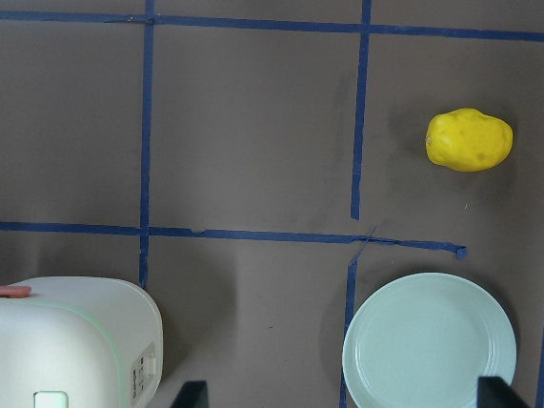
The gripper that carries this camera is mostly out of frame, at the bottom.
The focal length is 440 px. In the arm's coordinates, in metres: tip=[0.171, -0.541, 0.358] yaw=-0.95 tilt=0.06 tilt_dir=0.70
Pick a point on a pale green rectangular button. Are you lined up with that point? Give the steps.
Pale green rectangular button: at (50, 402)
Spot straight below the gripper: (320, 269)
Error right in the picture ≈ -0.215 m
Error up in the picture ≈ -0.077 m
Picture right, in the arm's axes = (cos(yaw), sin(yaw)) = (cos(-0.95), sin(-0.95)) = (0.582, -0.813)
Picture up, in the arm's axes = (-sin(yaw), cos(yaw)) = (0.813, 0.582)
Move = error right × picture right + error up × picture up = -0.215 × (0.582, -0.813) + (-0.077) × (0.813, 0.582) = (-0.188, 0.130) m
New position = tip + move = (0.171, -0.541) + (-0.188, 0.130) = (-0.017, -0.411) m
Length of the move = √((-0.188)² + 0.130²) = 0.229 m
Lined up (within 0.02 m)? 0.229 ≥ 0.02, so no
